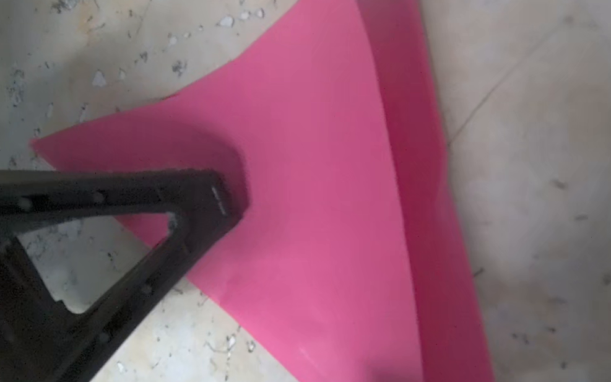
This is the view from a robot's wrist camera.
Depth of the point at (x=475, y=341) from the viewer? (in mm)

93

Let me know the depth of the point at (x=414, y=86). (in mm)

98

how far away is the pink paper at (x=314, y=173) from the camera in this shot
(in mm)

111

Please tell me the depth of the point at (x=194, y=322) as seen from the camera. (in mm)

144

